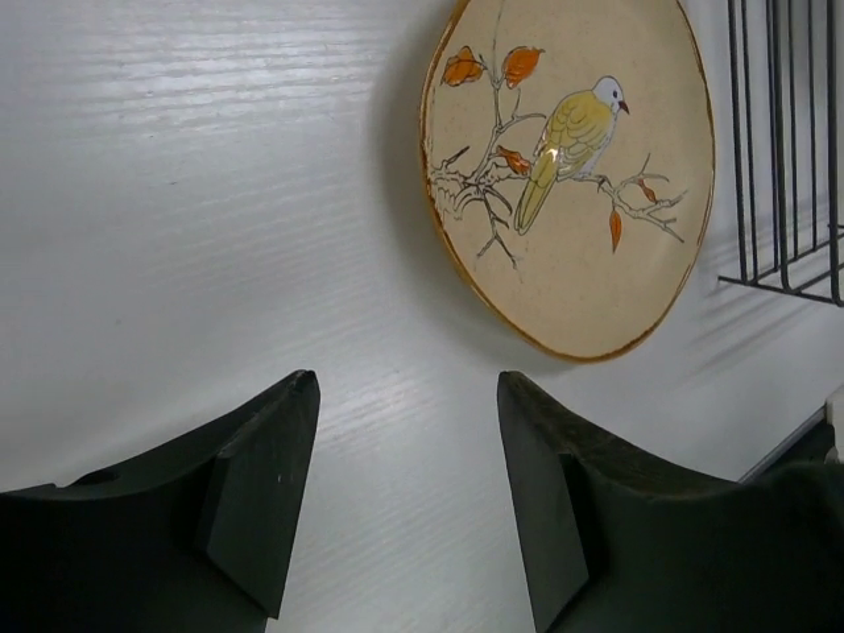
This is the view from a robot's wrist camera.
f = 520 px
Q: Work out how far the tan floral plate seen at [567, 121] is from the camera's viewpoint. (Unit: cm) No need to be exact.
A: The depth is 25 cm.
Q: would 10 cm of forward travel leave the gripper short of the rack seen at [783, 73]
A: Yes.
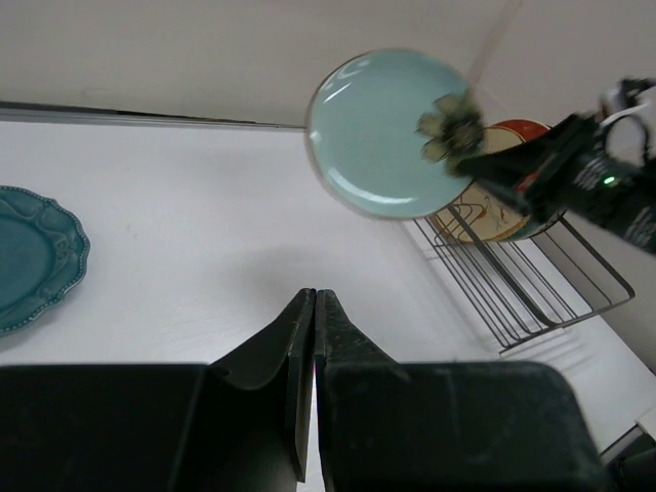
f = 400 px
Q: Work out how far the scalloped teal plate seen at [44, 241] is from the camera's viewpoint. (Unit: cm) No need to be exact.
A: The depth is 44 cm.
